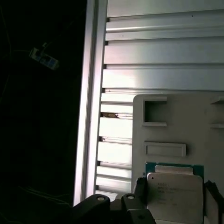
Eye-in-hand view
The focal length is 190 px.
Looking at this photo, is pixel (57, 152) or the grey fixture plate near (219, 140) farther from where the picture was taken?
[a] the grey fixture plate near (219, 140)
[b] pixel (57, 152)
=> [b]
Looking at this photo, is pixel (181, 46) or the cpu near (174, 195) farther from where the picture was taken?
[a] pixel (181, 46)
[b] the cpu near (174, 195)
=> [a]
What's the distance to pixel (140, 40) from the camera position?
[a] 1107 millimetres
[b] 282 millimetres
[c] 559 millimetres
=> [b]
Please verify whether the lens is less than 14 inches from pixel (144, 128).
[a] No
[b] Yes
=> [b]
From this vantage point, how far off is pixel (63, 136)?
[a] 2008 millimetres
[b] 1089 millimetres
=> [b]
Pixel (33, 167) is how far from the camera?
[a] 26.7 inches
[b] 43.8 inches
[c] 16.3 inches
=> [b]
